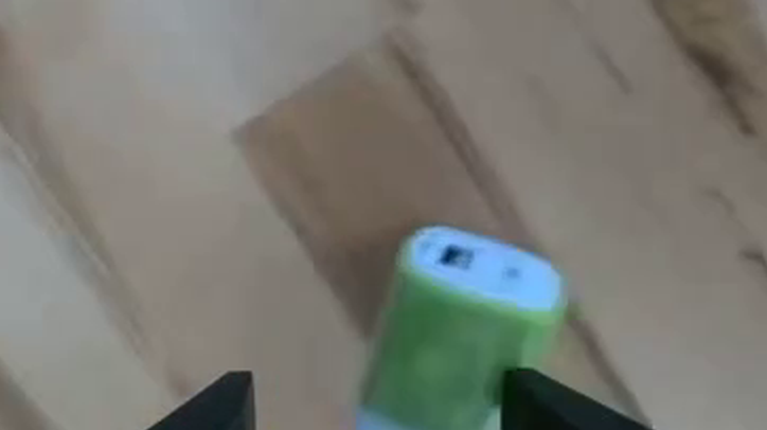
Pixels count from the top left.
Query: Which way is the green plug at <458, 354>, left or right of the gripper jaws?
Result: From what I can see, right.
